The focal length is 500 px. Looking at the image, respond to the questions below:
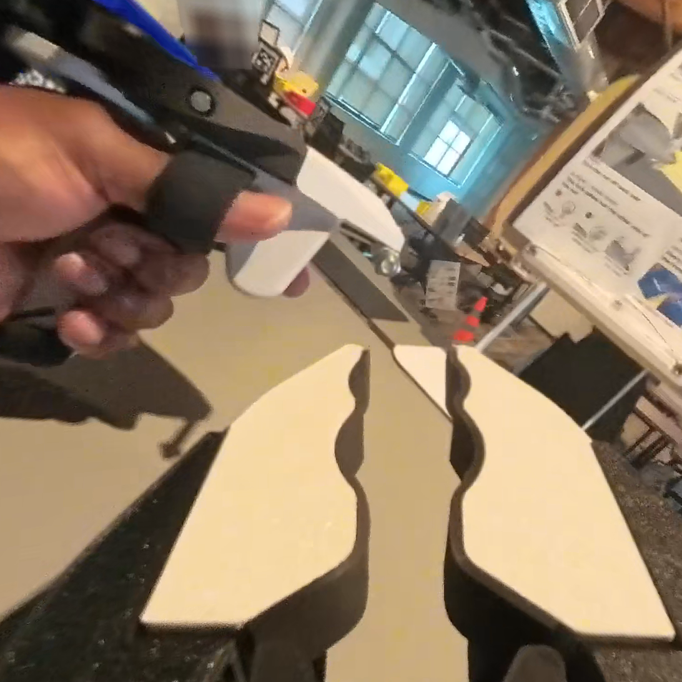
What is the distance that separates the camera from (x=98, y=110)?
0.17 m

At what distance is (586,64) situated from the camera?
183.07 inches

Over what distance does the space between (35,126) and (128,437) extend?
13.6cm

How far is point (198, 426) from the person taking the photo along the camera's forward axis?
27.9 centimetres

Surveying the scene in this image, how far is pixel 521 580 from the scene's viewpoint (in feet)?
0.20

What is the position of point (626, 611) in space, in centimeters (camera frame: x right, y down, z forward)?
(3.6, 3.4, 5.6)

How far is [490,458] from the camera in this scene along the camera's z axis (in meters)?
0.08

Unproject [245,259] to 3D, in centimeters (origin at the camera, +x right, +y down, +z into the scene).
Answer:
(-3.4, -3.0, 20.2)

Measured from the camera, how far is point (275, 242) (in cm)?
20.2

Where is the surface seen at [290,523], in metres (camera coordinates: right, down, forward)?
(-0.007, 0.027, 0.074)

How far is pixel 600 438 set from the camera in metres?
2.80

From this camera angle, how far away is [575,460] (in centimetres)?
8.1

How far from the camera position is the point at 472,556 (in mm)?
66
